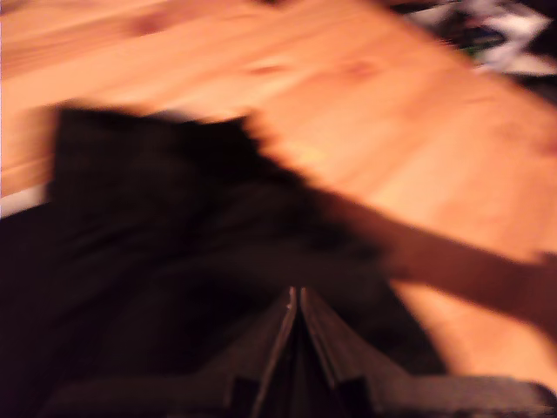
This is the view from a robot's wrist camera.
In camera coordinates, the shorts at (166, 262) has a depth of 24.6cm.
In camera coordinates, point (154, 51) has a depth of 39.0cm.
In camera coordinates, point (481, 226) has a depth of 33.5cm.
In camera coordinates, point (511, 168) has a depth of 39.5cm.
